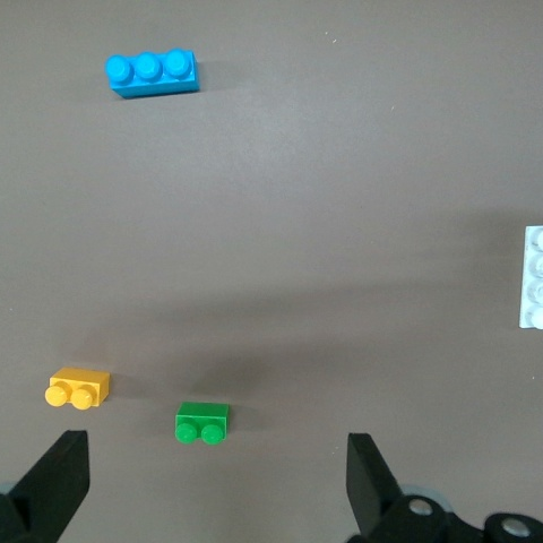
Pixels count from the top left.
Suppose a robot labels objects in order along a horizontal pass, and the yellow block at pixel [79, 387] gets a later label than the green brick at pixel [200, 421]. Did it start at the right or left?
right
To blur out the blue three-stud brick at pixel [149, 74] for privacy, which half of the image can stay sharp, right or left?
right
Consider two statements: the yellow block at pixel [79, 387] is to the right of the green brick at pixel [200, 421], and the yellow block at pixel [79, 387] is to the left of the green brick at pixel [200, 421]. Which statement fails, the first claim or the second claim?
the first claim
